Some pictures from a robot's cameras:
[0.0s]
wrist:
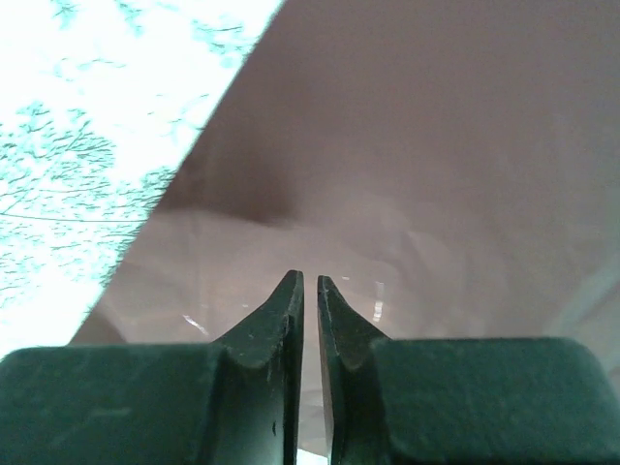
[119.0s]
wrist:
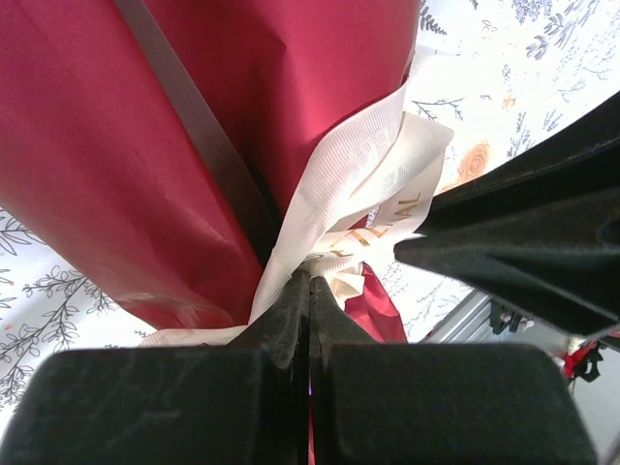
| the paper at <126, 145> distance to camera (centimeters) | 9.5 |
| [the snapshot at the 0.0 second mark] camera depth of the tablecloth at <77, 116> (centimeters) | 12.8 |
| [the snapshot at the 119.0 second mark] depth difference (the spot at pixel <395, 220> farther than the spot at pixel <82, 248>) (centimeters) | 4.1 |
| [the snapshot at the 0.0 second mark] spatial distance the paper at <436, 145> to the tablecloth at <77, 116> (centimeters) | 14.4 |
